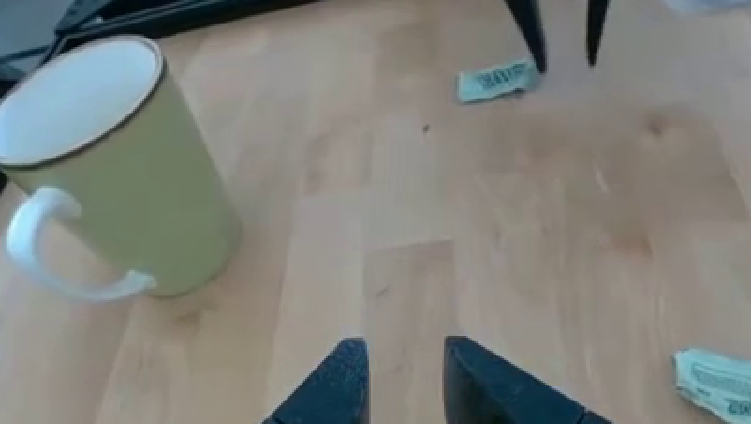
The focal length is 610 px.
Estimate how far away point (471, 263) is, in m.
0.309
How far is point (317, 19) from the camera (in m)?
0.502
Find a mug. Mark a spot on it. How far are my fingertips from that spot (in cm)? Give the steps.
Where the fingertips would meet: at (400, 356), depth: about 11.0 cm
Mug: at (90, 137), depth: about 26.1 cm
Forward = object depth - fingertip depth = 26.1 - 11.0 = 15.1 cm
Right of the fingertips: about -11.9 cm
Down from the fingertips: about -6.7 cm
Straight-line distance = sqrt(forward^2 + right^2 + down^2) = sqrt(15.1^2 + (-11.9)^2 + (-6.7)^2) = 20.4 cm
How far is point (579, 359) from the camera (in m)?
0.262
